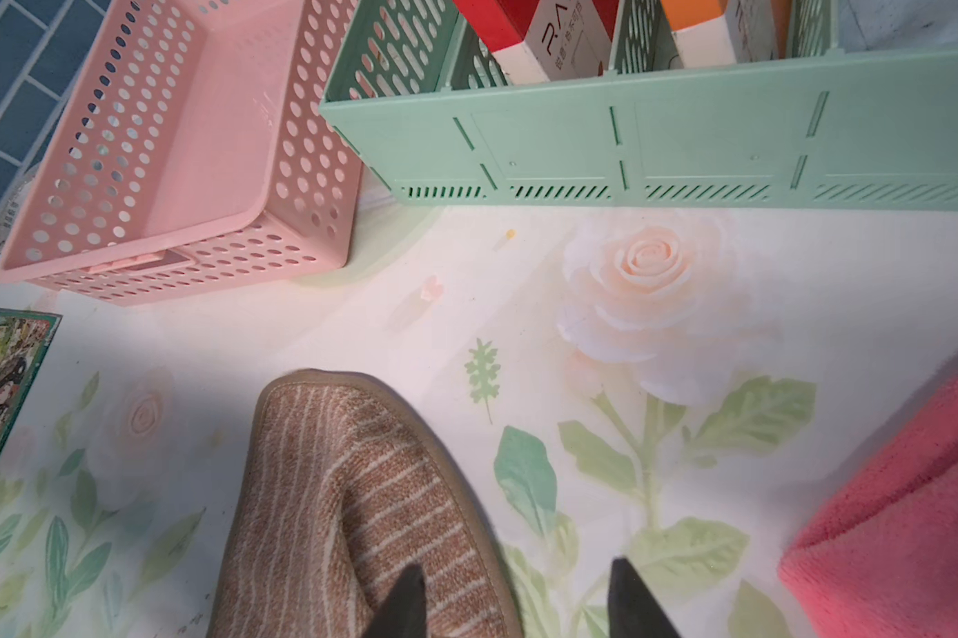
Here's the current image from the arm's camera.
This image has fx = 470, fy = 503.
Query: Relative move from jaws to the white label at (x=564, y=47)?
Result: right by 2.8 cm / up by 9.5 cm / forward by 19.7 cm
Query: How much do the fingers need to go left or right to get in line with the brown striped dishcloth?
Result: left by 8.6 cm
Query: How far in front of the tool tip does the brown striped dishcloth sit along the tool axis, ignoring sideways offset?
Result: 13.3 cm
